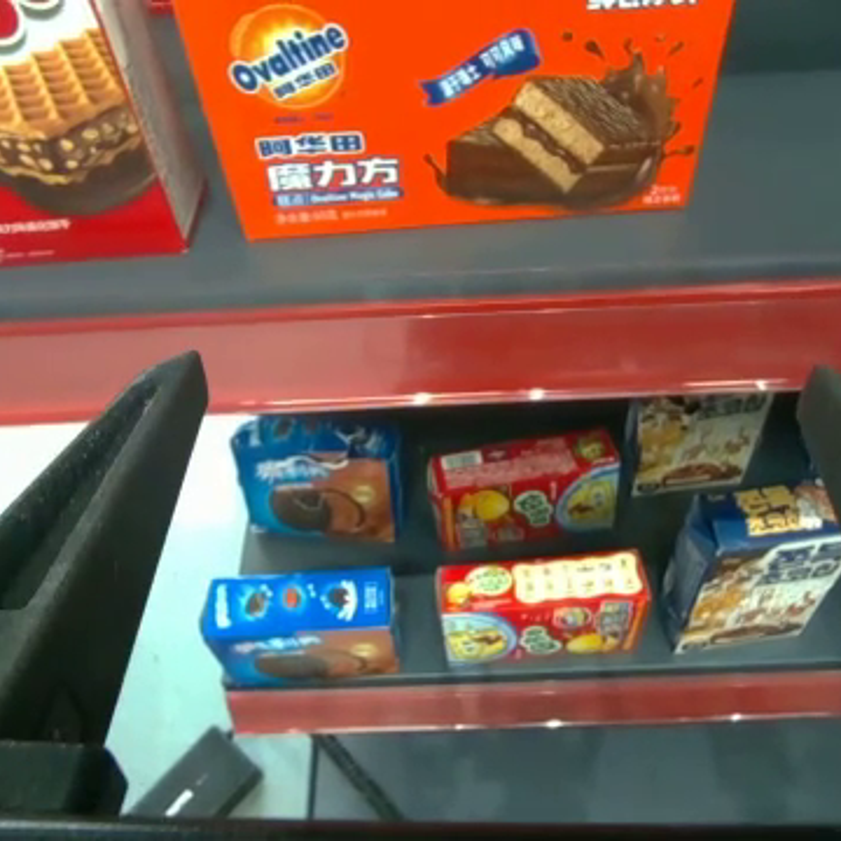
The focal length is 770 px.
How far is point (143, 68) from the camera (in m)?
0.241
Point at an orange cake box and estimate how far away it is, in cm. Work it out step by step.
Pixel: (470, 108)
Edge pixels: (209, 120), (706, 120)
Size in pixels = 706 - 209 = 497 px
Actual size ≈ 15.8 cm
Depth = focal length × actual size / size in pixels = 770 × 15.8 / 497 = 24.5 cm
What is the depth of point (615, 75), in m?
0.232
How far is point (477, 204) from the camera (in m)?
0.266
